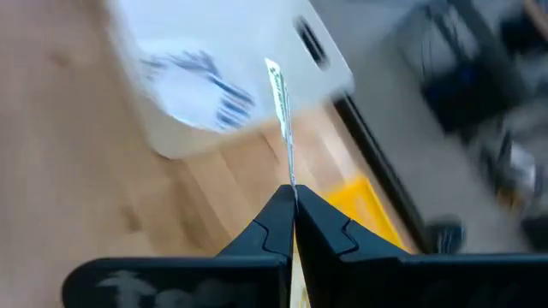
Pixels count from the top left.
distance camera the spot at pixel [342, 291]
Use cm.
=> Roughly 5.7cm
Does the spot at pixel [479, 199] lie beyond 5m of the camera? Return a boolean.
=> False
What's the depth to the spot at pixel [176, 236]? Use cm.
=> Roughly 21.8cm
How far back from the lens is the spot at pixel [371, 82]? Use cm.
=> Roughly 214.4cm
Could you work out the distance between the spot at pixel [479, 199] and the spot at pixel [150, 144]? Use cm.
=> Roughly 279.4cm
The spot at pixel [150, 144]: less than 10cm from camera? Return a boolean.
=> False
